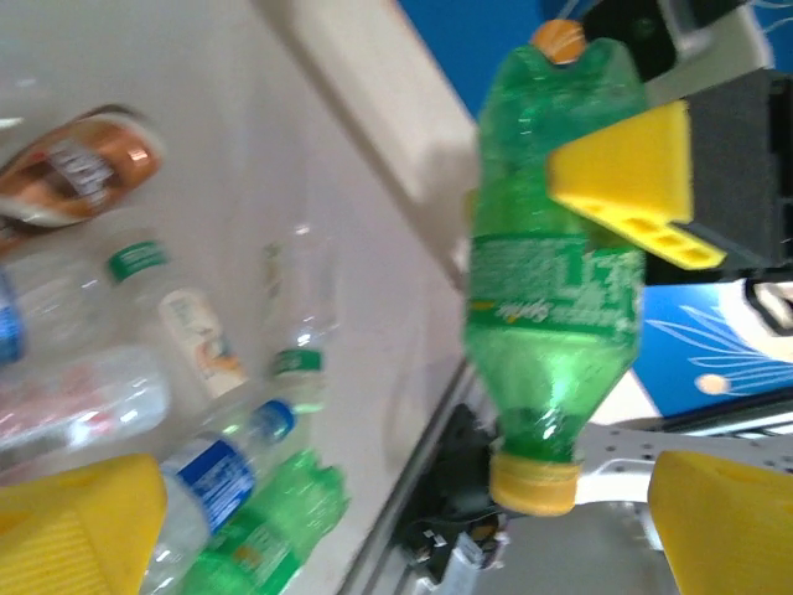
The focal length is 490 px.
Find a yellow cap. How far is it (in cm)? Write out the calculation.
Location: (529, 486)
Edges: (491, 479), (575, 492)
Size in pixels = √((575 - 491)² + (492 - 479)²) = 85 px
Real size ≈ 2.9 cm
Distance = focal length × real size / size in pixels = 490 × 2.9 / 85 = 16.7 cm
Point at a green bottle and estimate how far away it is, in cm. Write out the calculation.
Location: (554, 284)
Edges: (539, 513), (570, 66)
Size in pixels = √((570 - 539)² + (513 - 66)²) = 448 px
Real size ≈ 15.1 cm
Distance = focal length × real size / size in pixels = 490 × 15.1 / 448 = 16.5 cm
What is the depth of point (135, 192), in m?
0.397
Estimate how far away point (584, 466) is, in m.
0.411
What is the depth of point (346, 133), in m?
0.655
